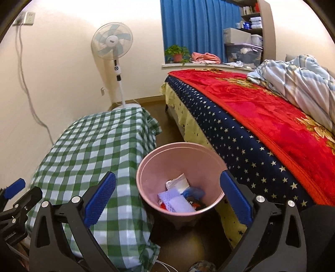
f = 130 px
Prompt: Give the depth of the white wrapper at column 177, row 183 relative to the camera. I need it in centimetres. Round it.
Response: Around 49 cm

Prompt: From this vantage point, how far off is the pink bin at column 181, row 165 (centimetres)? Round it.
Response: Around 47 cm

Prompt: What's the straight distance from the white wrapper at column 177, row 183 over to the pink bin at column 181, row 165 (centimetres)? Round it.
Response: Around 8 cm

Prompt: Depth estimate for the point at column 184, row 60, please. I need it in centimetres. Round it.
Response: Around 160 cm

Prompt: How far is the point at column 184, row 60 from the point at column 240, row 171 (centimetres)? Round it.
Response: Around 178 cm

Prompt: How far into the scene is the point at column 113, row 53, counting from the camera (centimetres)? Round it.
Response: Around 107 cm

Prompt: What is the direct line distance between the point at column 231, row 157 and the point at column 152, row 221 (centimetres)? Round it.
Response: Around 27 cm

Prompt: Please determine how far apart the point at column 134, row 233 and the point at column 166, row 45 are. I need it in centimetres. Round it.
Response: Around 241 cm

